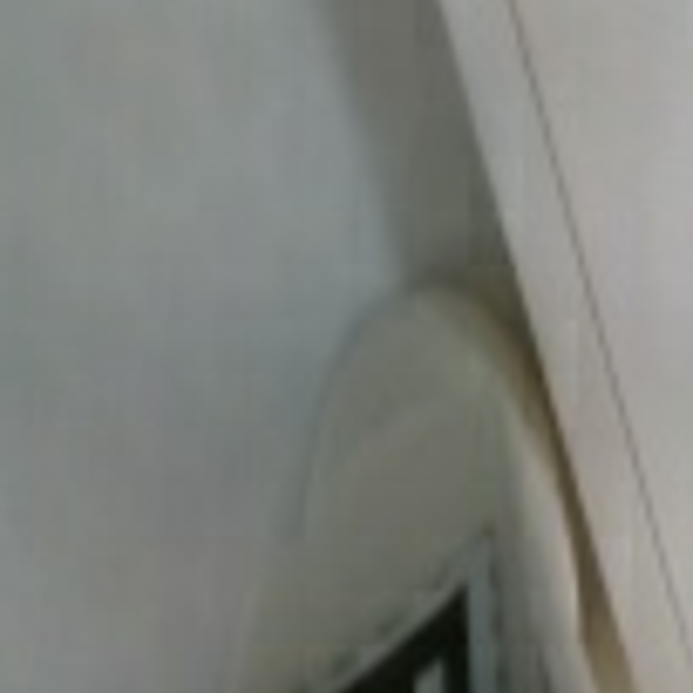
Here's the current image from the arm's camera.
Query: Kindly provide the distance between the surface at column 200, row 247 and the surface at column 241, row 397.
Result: 1.3 centimeters
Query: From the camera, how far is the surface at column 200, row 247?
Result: 14.6 centimeters
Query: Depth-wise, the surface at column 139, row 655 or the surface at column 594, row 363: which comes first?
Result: the surface at column 594, row 363
